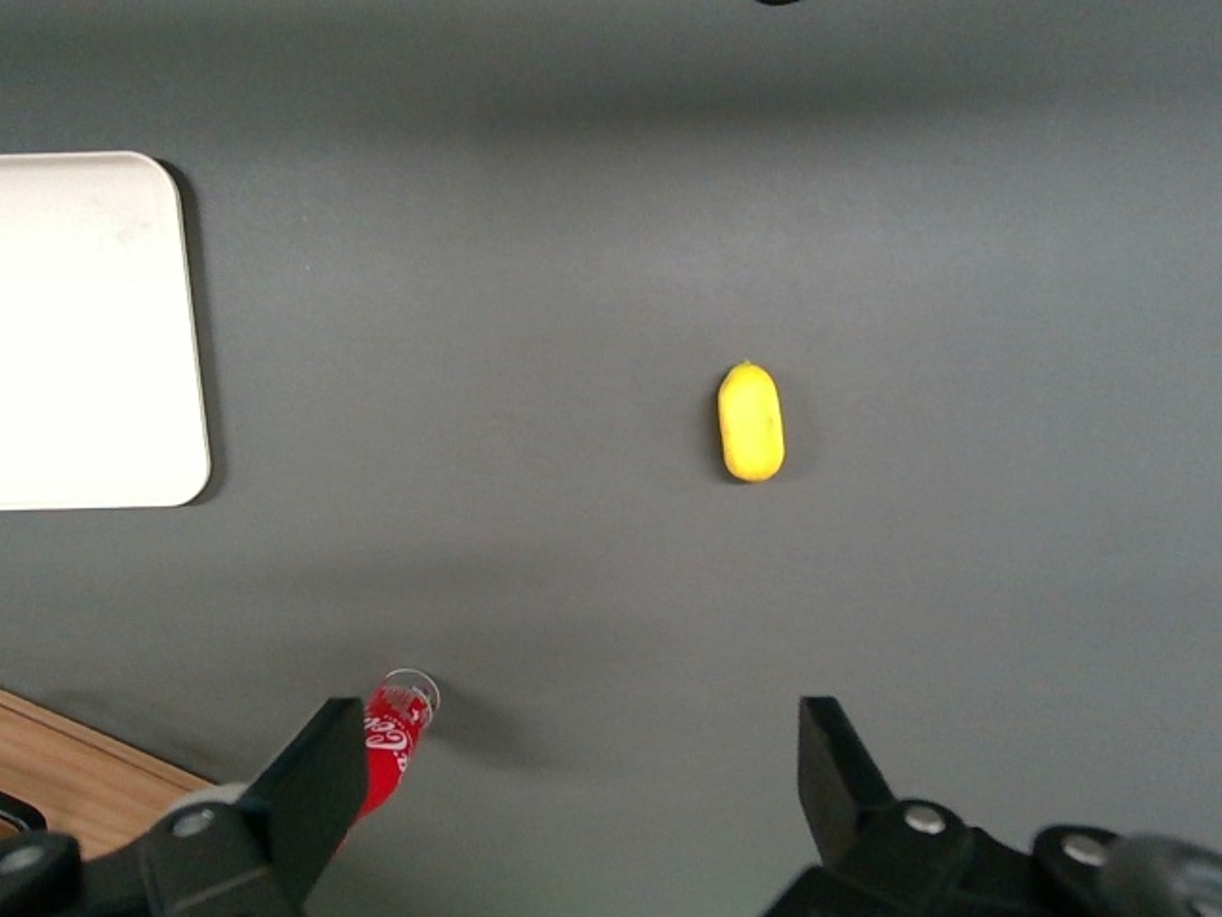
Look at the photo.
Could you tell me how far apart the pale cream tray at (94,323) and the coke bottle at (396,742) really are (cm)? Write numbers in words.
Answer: Forty centimetres.
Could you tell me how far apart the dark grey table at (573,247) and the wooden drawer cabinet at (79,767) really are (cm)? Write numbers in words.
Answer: Fifty-six centimetres.
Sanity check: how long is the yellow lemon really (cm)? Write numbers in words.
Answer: Nine centimetres.
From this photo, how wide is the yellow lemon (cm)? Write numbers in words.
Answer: Four centimetres.
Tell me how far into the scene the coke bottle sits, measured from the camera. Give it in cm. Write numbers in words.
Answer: Fifty-three centimetres.
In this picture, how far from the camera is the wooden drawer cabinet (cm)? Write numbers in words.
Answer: Fifty-eight centimetres.
